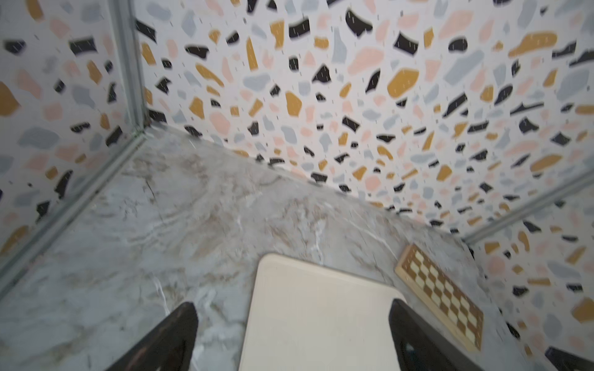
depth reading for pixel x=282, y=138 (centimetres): 58.3
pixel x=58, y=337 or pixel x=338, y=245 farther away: pixel x=338, y=245
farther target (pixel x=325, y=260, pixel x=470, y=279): pixel x=470, y=279
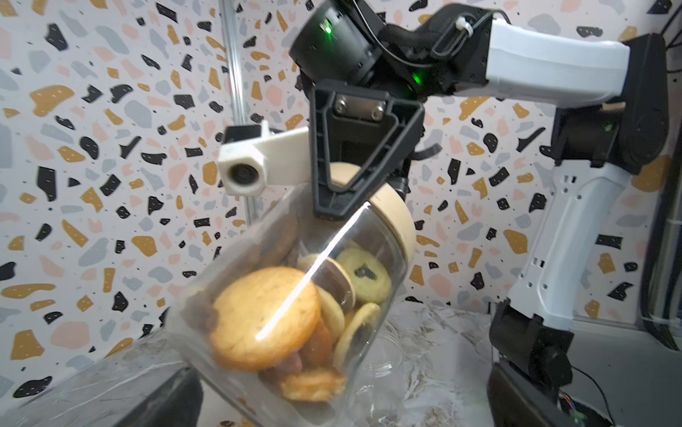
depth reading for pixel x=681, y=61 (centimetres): 48.0
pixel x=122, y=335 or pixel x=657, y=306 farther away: pixel x=122, y=335
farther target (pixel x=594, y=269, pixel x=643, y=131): pixel x=594, y=269
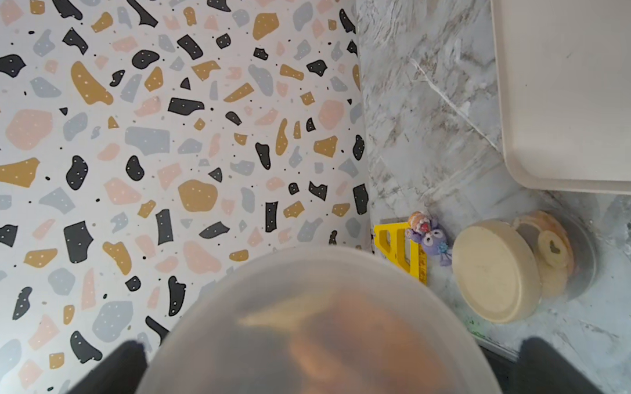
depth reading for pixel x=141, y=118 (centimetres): 65.4
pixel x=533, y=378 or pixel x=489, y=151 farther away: pixel x=489, y=151
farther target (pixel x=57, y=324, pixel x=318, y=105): pixel x=318, y=105
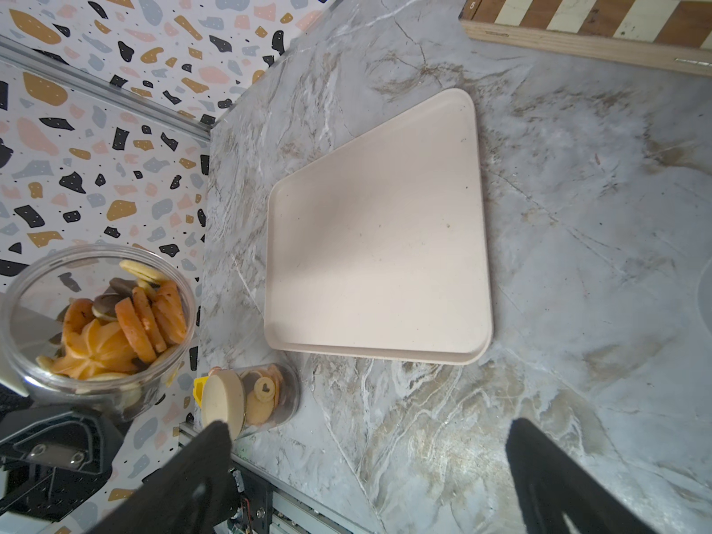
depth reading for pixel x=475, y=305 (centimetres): 28.1
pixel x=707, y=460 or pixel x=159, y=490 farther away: pixel x=707, y=460
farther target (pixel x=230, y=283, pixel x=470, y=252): pixel x=230, y=283
